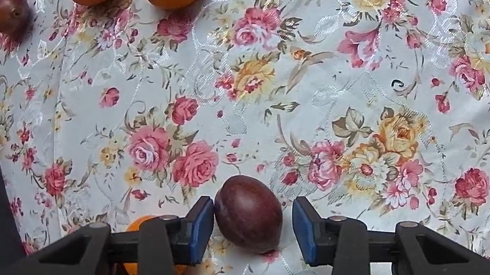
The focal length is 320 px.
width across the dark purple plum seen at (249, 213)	1.3 inches
